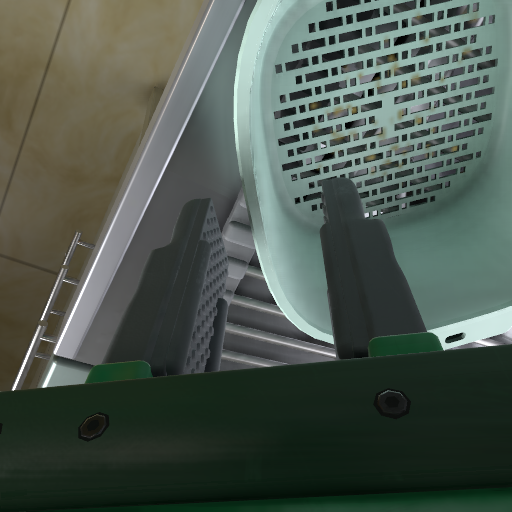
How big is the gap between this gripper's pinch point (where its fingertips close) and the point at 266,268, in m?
0.024

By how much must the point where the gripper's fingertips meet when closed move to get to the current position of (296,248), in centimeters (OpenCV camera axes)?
(1.5, 0.7, 7.1)

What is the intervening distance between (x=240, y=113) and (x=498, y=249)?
16.5cm

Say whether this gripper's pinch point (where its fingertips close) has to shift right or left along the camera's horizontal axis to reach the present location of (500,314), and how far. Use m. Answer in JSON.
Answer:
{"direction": "right", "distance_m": 0.112}

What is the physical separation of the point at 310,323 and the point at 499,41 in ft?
0.548

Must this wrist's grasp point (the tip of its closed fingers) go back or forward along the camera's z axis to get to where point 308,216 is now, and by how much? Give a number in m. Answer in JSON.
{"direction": "forward", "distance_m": 0.091}

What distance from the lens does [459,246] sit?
238 mm

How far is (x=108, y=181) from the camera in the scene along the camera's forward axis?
103.8cm

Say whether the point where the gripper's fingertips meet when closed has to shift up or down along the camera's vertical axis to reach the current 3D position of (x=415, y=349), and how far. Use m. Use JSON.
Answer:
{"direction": "down", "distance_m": 0.027}

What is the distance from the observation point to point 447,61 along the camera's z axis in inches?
8.51

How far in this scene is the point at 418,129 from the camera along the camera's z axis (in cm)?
23.0

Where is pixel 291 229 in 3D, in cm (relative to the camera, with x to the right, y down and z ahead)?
(1.9, -1.4, 23.2)

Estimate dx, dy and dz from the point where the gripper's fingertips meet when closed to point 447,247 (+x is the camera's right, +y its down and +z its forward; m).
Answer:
(0.099, 0.006, 0.087)

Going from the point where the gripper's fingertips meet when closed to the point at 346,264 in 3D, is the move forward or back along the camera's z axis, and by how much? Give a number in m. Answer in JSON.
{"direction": "back", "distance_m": 0.050}

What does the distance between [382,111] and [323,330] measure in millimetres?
115

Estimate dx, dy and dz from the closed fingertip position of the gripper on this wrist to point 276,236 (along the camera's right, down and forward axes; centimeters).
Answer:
(0.4, 0.2, 4.4)

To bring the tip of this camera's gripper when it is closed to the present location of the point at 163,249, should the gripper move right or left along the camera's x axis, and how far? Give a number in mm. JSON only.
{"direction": "left", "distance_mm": 32}

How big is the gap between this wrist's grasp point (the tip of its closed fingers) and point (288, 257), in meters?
0.057

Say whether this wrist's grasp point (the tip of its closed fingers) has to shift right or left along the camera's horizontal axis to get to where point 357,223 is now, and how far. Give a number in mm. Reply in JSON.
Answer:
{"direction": "right", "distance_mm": 21}

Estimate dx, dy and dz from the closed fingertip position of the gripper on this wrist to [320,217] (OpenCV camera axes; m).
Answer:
(0.031, -0.011, 0.093)
